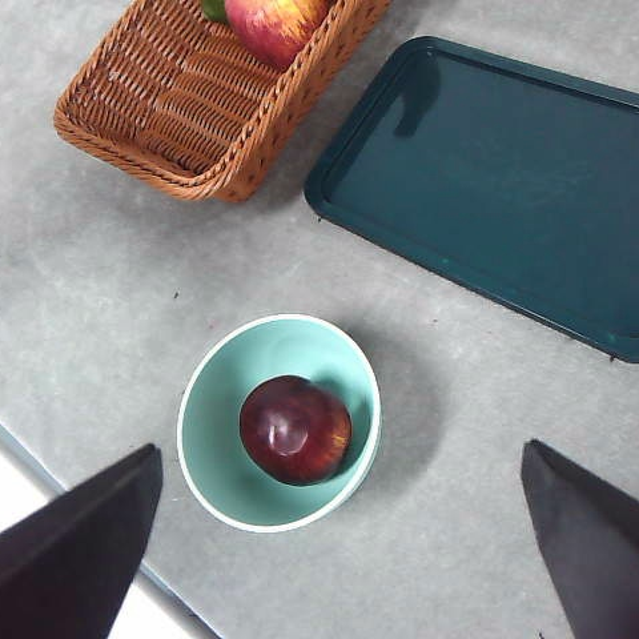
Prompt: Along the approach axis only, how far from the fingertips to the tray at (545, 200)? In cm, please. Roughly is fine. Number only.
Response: 28

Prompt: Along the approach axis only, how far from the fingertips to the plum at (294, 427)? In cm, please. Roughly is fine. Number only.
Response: 18

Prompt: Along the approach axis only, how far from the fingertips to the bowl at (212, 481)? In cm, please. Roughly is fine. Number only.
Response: 19

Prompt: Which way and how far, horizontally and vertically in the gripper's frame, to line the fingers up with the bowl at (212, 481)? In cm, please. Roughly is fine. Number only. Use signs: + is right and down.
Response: (-8, 14)

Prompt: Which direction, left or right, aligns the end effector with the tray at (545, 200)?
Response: right

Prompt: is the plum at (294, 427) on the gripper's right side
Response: no

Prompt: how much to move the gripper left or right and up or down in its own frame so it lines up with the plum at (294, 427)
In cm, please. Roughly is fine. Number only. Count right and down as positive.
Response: (-3, 10)

